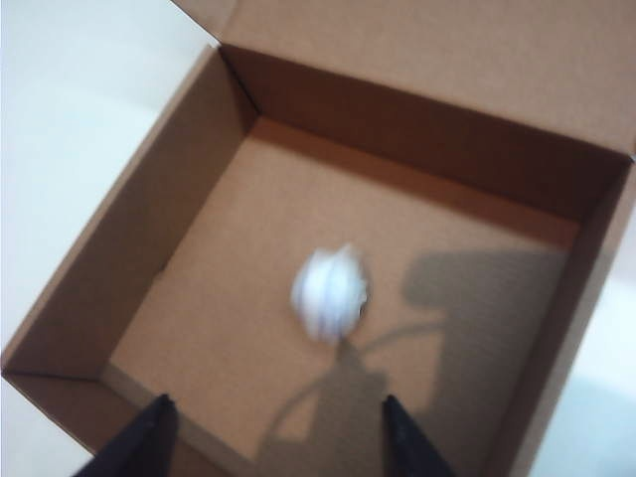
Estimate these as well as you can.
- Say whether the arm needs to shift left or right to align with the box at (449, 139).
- Right.
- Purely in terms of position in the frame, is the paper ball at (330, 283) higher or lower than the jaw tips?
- Higher.
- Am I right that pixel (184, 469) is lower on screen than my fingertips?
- Yes.
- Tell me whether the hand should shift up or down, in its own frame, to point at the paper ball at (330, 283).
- Down.
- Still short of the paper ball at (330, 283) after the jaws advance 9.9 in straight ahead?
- No.
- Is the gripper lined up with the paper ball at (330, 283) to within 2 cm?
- No.
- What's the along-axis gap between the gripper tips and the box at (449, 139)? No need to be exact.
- 0.15 m.
